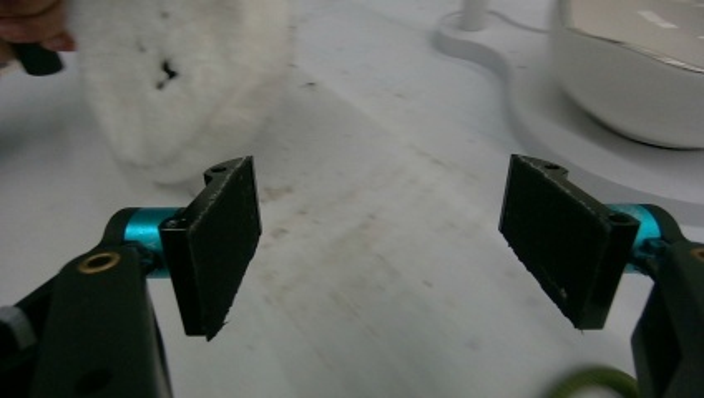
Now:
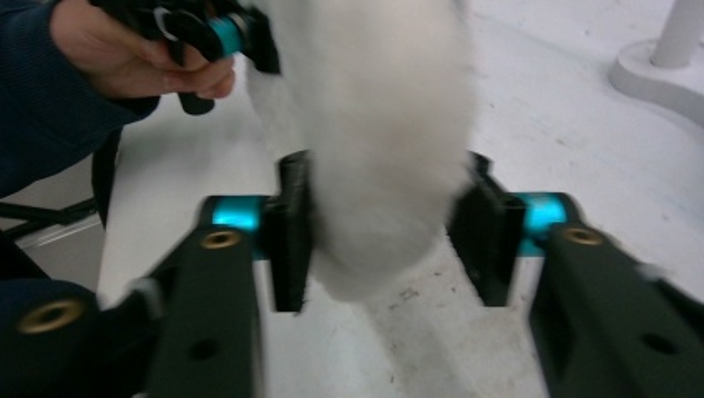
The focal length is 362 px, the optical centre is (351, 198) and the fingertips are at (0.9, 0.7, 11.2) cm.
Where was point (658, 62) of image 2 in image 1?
[465, 27]
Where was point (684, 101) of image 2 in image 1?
[483, 55]
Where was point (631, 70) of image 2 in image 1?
[447, 35]
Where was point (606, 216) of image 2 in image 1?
[432, 146]
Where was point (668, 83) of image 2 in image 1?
[471, 43]
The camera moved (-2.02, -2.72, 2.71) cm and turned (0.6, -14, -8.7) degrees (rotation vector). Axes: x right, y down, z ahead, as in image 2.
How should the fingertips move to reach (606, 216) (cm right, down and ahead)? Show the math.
Same point in image 1: (432, 146)
Lens distortion: small
With the camera's turn undone = (432, 146) rotated by (-0.6, 14, 8.7) degrees = (539, 166)
Disparity in x = 539 − 606 = -67 px
Pixels from centre = 539 − 351 = 188 px
Depth = (focal length × move right − pixels from centre × move ahead) ÷ disparity = (362 × (-2.02) − 188 × 2.71) ÷ (-67) = (-731.24 − 509.48) ÷ (-67) = -1240.72 ÷ (-67) = 18.5 cm
Right of the camera ≈ 13.2 cm
Down from the camera ≈ 0.9 cm
Offset = (right, down, depth) − fingertips = (13.2, 0.9, 18.5) − (0.9, 0.7, 11.2) = (12.3, 0.2, 7.3) cm
Between the fingers? no
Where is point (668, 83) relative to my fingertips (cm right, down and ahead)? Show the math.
Same point in image 1: (471, 43)
Lens distortion: small
With the camera's turn undone = (471, 43) rotated by (-0.6, 14, 8.7) degrees = (605, 57)
Disparity in x = 605 − 668 = -63 px
Pixels from centre = 605 − 351 = 254 px
Depth = (focal length × move right − pixels from centre × move ahead) ÷ disparity = (362 × (-2.02) − 254 × 2.71) ÷ (-63) = (-731.24 − 688.34) ÷ (-63) = -1419.58 ÷ (-63) = 22.5 cm
Right of the camera ≈ 19.9 cm
Down from the camera ≈ -7.2 cm
Offset = (right, down, depth) − fingertips = (19.9, -7.2, 22.5) − (0.9, 0.7, 11.2) = (19.0, -7.9, 11.3) cm
Between the fingers? no
